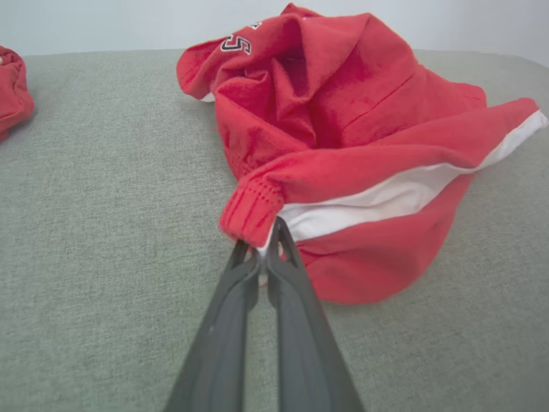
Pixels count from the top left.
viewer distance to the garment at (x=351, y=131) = 16cm.
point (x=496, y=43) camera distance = 71cm.
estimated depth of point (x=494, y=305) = 16cm.
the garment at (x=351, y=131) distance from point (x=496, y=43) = 83cm.
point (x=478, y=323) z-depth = 16cm.
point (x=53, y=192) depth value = 17cm.
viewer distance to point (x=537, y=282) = 18cm.
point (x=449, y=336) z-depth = 15cm.
